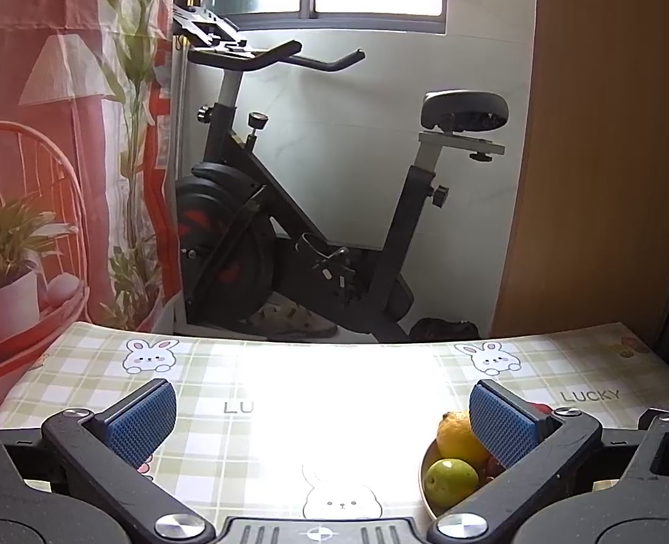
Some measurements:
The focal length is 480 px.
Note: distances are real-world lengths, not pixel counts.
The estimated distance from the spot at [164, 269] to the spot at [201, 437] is 35 in.
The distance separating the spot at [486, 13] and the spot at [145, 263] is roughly 45 in.
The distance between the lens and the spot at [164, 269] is 50 in.
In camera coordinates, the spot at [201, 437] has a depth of 18 in.
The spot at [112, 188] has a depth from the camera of 36 in.
